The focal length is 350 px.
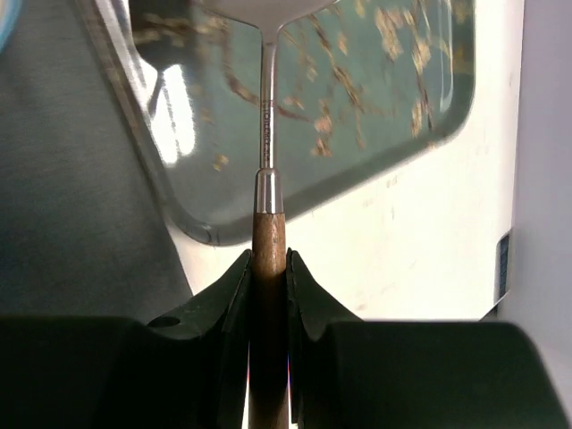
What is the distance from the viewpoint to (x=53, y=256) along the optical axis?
18.3cm

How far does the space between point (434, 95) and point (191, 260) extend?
263 mm

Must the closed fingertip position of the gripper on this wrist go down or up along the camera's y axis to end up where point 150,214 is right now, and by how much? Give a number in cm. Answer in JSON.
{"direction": "up", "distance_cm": 2.0}

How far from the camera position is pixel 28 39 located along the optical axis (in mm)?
155

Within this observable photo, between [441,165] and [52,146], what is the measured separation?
1.103 feet

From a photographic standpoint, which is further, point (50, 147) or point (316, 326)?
point (50, 147)

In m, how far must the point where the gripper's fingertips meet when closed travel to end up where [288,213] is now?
0.107

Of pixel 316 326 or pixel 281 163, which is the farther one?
pixel 281 163

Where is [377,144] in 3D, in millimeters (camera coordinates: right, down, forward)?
(78, -64, 298)

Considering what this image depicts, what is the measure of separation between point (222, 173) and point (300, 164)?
6.2 centimetres

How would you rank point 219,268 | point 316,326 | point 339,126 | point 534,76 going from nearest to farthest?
point 316,326 < point 219,268 < point 339,126 < point 534,76

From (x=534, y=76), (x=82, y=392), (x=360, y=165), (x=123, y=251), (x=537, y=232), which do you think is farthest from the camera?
(x=537, y=232)

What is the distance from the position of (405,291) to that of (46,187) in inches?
13.35

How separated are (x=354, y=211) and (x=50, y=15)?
0.787ft

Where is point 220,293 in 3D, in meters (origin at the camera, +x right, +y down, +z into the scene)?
(-0.018, 0.020, 0.096)

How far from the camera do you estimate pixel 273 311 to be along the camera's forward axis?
109 mm

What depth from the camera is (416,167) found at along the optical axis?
33.9 centimetres

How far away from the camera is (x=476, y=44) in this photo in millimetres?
346

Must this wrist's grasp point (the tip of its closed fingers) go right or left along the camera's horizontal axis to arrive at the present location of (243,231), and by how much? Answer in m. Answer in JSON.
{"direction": "left", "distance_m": 0.023}

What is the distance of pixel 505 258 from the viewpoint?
0.506 m

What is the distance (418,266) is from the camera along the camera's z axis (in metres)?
0.384

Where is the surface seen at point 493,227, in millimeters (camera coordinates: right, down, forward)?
(275, 10, 460)

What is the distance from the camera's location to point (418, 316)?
0.410 meters

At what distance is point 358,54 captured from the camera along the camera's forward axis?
263 millimetres

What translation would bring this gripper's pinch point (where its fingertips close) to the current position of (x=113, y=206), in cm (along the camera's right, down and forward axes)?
(-8.8, -2.4, 4.1)

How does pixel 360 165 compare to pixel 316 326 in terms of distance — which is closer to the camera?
pixel 316 326

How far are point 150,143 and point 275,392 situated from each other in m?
0.151
